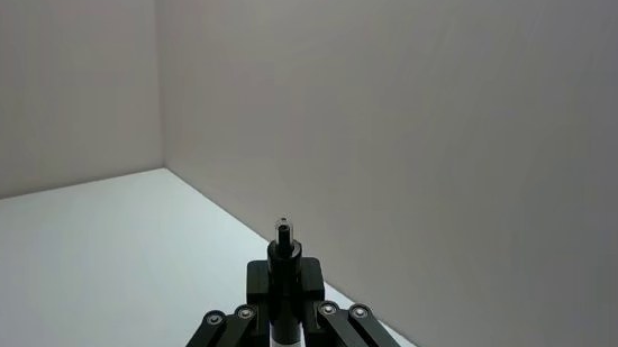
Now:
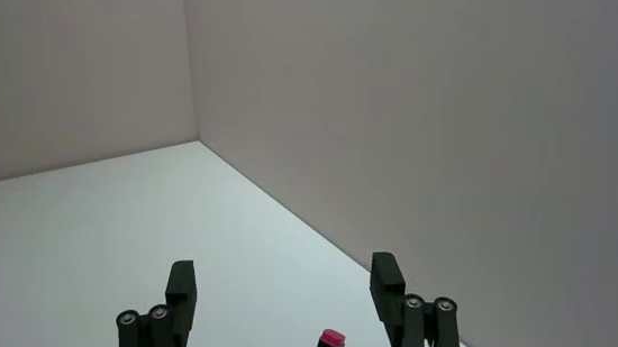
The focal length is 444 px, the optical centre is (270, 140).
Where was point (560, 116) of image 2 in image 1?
[462, 158]
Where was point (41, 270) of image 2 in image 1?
[27, 285]
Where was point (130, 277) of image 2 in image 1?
[115, 290]
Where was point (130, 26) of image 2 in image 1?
[106, 61]
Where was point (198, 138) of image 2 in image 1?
[164, 165]
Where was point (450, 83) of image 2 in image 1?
[387, 130]
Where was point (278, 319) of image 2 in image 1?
hidden
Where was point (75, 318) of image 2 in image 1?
[68, 326]
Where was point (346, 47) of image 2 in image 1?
[306, 96]
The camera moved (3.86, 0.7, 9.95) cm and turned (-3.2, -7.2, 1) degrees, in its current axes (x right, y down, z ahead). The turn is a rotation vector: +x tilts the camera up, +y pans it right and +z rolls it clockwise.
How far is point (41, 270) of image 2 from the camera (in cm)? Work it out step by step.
In image 1: (27, 285)
Lens distortion: small
With the camera's turn undone = (27, 285) rotated by (3.2, 7.2, -1) degrees = (100, 254)
Shift in x = 100 - 41 = 59 px
Pixels from centre = 100 - 270 = -170 px
Depth = (focal length × move right - pixels from centre × move ahead) / shift = (444 × 3.86 - (-170) × 9.95) / 59 = (1713.84 - (-1691.5)) / 59 = 3405.34 / 59 = 57.7 cm
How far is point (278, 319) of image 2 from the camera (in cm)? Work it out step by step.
In image 1: hidden, so can't triangulate
Estimated depth ≈ 46.5 cm
